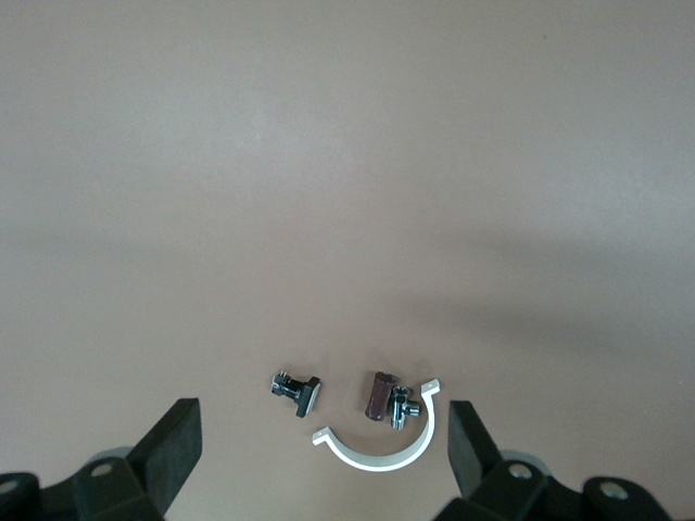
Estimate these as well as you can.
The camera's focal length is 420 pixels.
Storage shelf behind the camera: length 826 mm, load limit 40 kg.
Input: Identify the one closer to the camera: the spot at (99, 413) or the spot at (367, 37). Return JSON.
Output: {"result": "spot at (367, 37)"}
Input: Quick one: depth of the white curved clamp at (382, 461)? [cm] Return JSON.
Output: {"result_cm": 61.0}
Input: What distance separates the spot at (256, 280) from the camera? [cm] Return JSON.
Output: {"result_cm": 58.6}
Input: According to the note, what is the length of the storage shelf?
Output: 826 mm
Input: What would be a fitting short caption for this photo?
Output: Small hardware parts on a plain surface
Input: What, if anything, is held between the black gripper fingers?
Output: Nothing
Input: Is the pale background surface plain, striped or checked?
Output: Plain
Input: For the log: distance between the white curved clamp at (382, 461) and the spot at (256, 280)? [cm] Return JSON.
Output: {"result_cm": 32.0}
